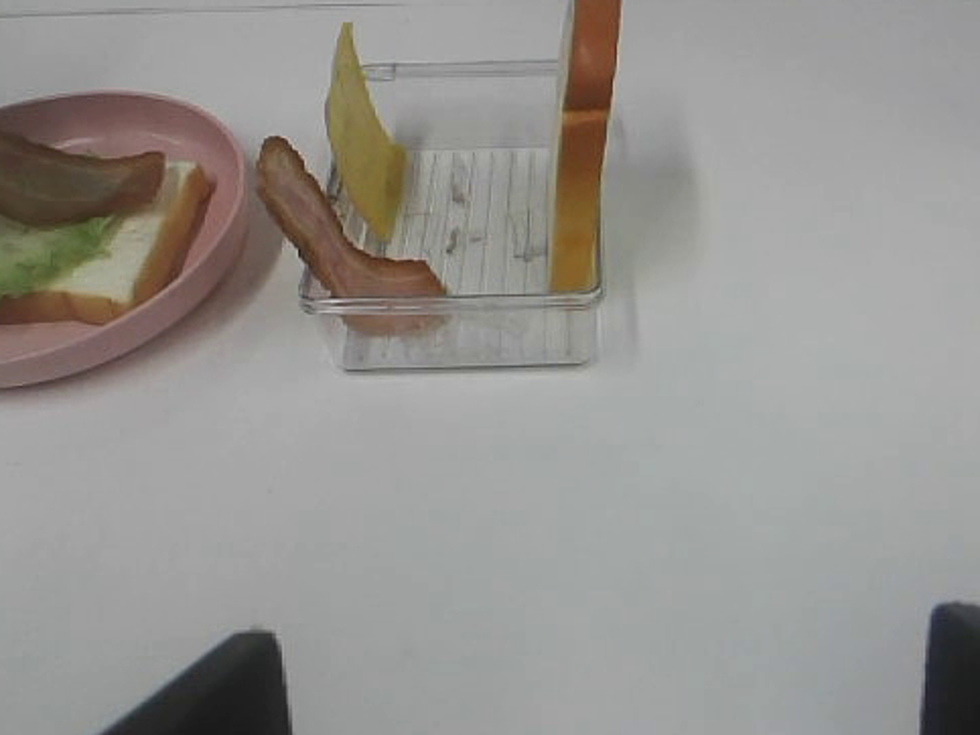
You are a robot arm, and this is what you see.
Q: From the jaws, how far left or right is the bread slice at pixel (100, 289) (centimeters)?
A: 22.2 centimeters to the left
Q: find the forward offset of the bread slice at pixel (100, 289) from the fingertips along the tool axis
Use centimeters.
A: 37.4 centimeters
